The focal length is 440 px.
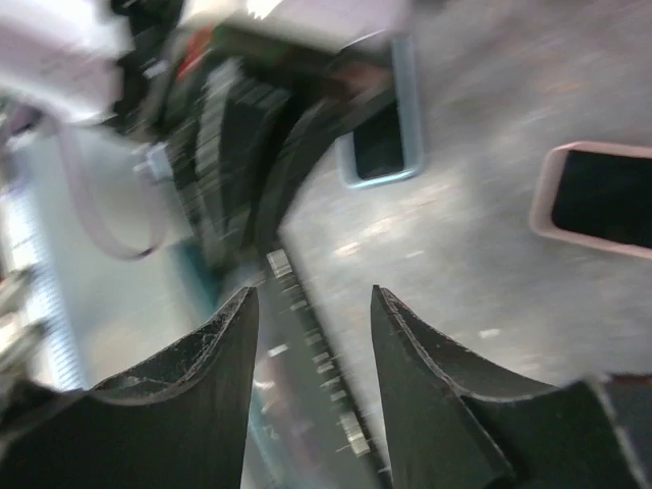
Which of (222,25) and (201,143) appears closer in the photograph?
(222,25)

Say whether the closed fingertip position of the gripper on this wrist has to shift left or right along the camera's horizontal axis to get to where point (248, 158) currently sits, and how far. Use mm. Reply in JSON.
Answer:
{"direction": "left", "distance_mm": 26}

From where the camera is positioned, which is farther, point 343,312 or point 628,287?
point 343,312

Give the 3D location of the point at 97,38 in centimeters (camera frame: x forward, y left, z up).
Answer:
(24.8, 13.1, 11.8)

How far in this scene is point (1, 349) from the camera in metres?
0.81

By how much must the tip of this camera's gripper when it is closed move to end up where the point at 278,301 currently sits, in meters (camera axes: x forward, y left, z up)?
(0.361, 0.051, -0.048)

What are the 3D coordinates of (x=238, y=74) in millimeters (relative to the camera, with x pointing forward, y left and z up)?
(145, 29, 56)

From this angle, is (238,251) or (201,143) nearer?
(201,143)

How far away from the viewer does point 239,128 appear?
0.518ft

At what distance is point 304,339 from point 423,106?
0.28m

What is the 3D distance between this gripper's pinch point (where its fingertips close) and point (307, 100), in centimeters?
7.0

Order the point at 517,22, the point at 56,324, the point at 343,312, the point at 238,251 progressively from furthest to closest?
1. the point at 56,324
2. the point at 343,312
3. the point at 517,22
4. the point at 238,251

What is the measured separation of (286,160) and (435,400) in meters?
0.13

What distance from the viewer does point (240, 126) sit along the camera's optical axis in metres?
0.16

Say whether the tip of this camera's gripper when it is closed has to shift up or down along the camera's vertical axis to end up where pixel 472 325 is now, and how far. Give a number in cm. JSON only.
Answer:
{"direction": "down", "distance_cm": 5.6}

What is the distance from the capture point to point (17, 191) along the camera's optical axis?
32.92 inches

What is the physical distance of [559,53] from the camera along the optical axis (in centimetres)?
36.6

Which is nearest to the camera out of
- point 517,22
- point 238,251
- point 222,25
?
point 222,25

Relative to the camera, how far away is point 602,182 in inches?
13.41

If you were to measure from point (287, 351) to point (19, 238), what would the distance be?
646 millimetres

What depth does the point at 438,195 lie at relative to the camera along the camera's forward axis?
41.7cm

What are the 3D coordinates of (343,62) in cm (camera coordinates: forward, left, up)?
(16.9, -0.7, 7.0)

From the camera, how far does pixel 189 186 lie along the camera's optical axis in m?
0.20

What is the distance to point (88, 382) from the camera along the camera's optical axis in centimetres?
70.3

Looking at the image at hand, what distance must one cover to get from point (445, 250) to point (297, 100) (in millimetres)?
289

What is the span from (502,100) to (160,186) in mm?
457

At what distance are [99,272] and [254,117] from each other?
63.8cm
